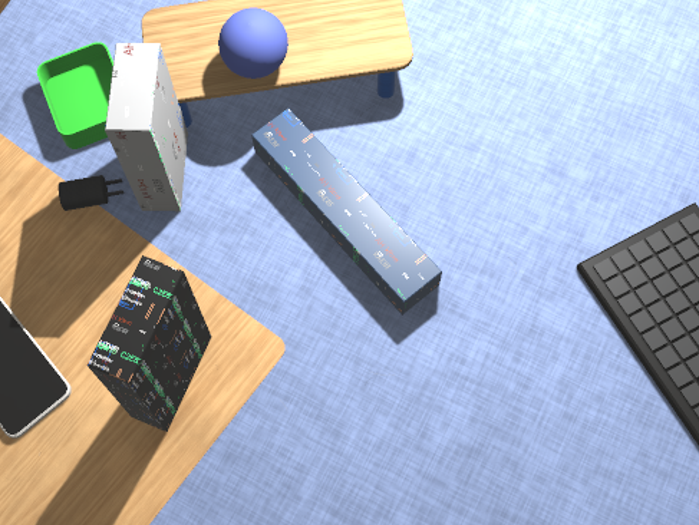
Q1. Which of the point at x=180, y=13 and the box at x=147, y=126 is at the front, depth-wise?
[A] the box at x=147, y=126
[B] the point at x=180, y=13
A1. A

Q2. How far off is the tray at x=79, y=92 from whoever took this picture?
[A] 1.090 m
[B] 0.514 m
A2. A

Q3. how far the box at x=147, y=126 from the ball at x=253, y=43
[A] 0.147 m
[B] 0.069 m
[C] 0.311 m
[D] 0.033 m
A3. A

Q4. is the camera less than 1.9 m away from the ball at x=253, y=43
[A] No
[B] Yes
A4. B

